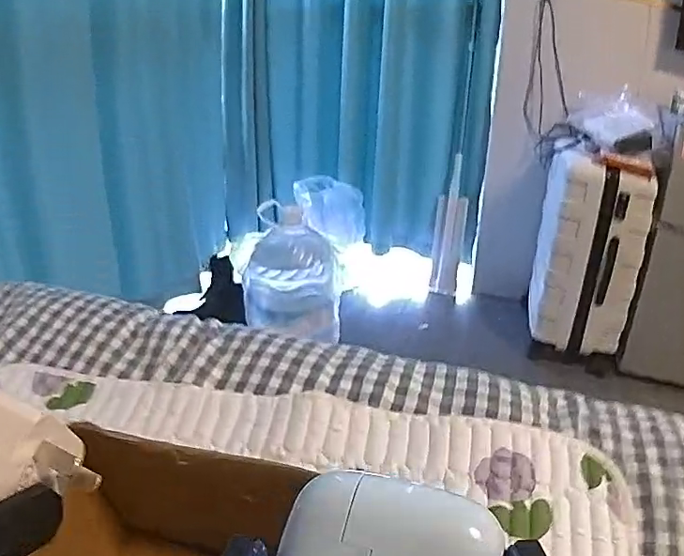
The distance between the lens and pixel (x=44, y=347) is 0.5 m.
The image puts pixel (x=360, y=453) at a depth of 0.4 m.
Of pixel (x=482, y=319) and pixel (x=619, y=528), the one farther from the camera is pixel (x=482, y=319).
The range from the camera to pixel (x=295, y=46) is 2.0 m.
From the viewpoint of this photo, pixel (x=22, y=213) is 1.2 m away.
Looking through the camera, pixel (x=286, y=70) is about 2.1 m away.
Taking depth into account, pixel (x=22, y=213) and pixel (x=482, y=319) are 1.5 m apart.
